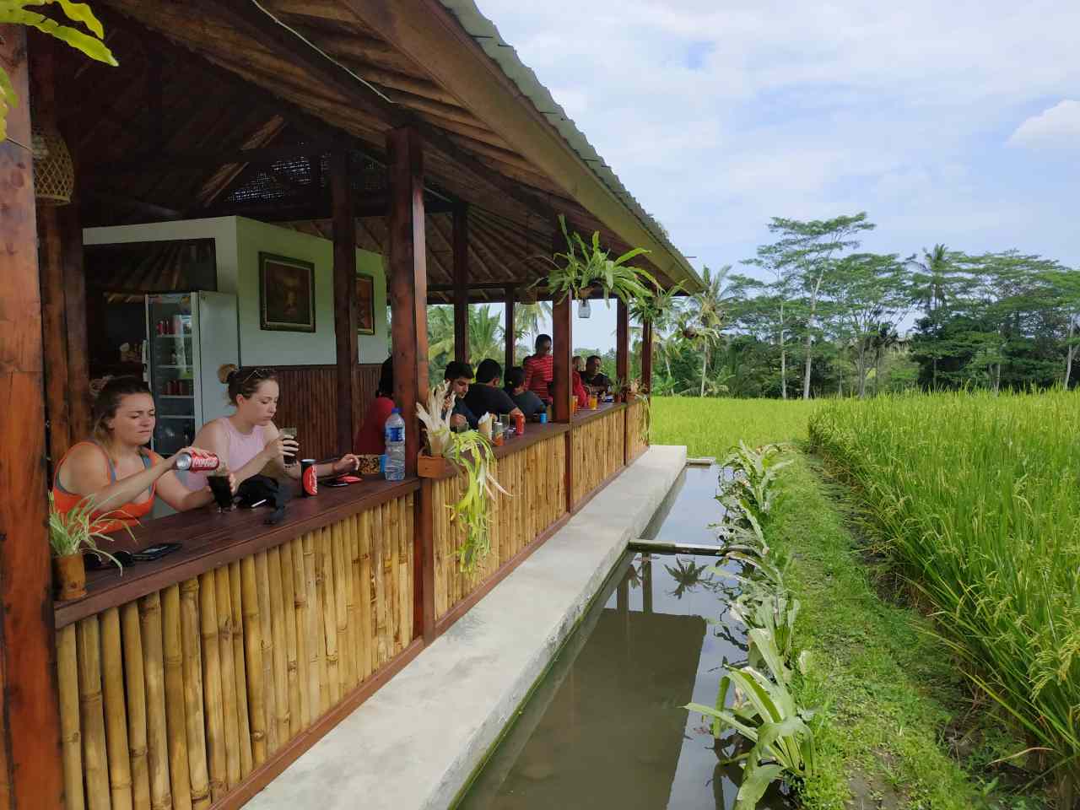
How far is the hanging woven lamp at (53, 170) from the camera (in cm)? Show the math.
Edge pixels: (52, 130), (55, 203)
Real size: about 34.2 cm
Size in the image = sqrt((55 - 52)^2 + (203 - 130)^2) = 73 px
Focal length: about 700 px
Distance from the camera = focal length * real size / size in the image = 700 * 34.2 / 73 = 327.9 cm
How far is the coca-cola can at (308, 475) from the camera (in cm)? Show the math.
Edge pixels: (308, 459), (310, 496)
Real size: about 16.1 cm
Size in the image = sqrt((310 - 308)^2 + (496 - 459)^2) = 37 px
Distance from the camera = focal length * real size / size in the image = 700 * 16.1 / 37 = 304.6 cm
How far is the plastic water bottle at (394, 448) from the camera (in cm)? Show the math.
Edge pixels: (394, 406), (394, 480)
Real size: about 35.6 cm
Size in the image = 480 - 406 = 74 px
Distance from the camera = focal length * real size / size in the image = 700 * 35.6 / 74 = 336.8 cm
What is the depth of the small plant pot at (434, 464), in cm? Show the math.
Edge pixels: (416, 465), (457, 472)
Real size: about 20.6 cm
Size in the image = sqrt((457 - 416)^2 + (472 - 465)^2) = 42 px
Distance from the camera = focal length * real size / size in the image = 700 * 20.6 / 42 = 343.3 cm
